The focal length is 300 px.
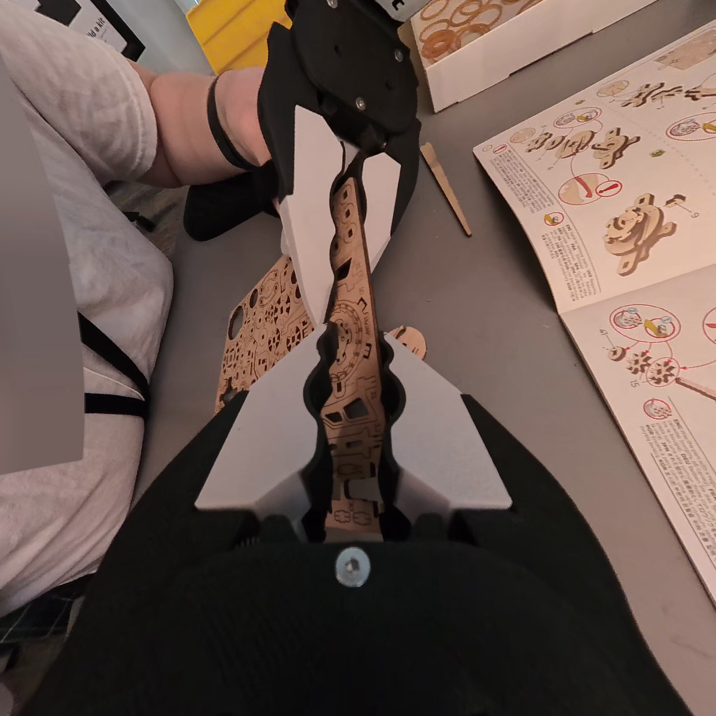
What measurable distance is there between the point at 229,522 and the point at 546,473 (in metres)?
0.071

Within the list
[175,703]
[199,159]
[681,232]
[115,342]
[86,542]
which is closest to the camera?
[175,703]

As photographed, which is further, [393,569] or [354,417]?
[354,417]

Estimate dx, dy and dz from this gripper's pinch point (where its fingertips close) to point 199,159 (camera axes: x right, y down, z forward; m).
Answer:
(-0.160, -0.190, 0.154)

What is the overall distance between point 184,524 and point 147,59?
2818 mm

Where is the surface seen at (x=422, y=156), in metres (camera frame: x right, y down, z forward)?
(0.052, -0.163, 0.243)

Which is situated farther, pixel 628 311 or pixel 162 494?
pixel 628 311

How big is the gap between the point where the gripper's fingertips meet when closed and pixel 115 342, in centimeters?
24.4

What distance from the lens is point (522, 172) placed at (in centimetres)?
18.6

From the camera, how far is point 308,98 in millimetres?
140

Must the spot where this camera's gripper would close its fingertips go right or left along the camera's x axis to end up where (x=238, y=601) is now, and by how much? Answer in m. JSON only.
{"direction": "left", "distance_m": 0.017}

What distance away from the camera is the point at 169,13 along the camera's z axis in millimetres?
1729

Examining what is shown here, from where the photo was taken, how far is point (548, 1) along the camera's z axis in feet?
0.639

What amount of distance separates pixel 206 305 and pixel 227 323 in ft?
0.151

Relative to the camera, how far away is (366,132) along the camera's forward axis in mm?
163

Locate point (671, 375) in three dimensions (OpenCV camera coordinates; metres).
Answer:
(0.137, 0.008, 0.131)

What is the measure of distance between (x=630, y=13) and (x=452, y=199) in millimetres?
167

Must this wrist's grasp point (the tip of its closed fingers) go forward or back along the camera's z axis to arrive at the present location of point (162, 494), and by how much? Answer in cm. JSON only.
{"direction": "back", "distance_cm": 8.7}

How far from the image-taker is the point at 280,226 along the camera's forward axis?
0.296 meters

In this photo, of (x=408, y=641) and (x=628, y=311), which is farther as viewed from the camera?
(x=628, y=311)

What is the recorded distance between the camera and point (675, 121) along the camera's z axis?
154mm

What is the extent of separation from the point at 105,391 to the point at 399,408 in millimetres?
268

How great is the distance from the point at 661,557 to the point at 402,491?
4.89 inches

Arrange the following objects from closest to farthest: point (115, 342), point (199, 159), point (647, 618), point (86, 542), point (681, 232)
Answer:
point (647, 618), point (681, 232), point (86, 542), point (115, 342), point (199, 159)

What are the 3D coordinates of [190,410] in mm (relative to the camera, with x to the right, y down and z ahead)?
(-147, 46, 263)

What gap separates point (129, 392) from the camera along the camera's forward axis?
0.880 ft

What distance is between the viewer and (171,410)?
0.274m
